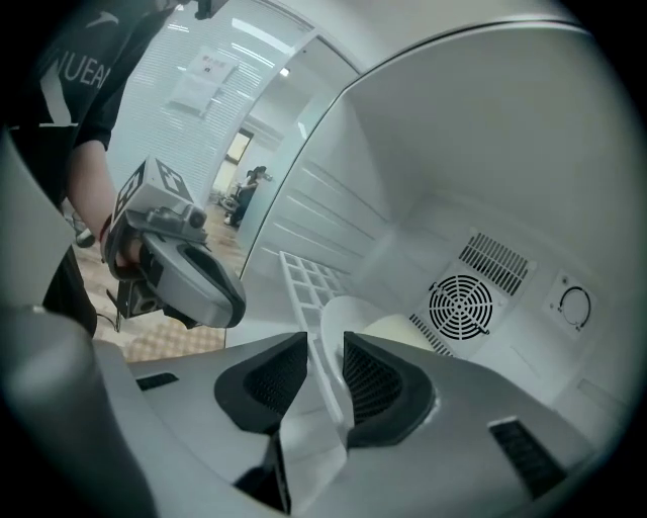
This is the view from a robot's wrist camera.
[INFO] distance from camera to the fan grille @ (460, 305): 5.9 in
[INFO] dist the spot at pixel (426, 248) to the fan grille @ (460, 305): 4.0 in
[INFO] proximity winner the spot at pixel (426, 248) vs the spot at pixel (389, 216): The spot at pixel (426, 248)
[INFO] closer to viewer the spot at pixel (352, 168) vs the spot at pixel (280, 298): The spot at pixel (352, 168)
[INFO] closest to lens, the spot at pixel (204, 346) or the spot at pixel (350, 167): The spot at pixel (350, 167)
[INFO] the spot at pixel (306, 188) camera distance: 7.5 in
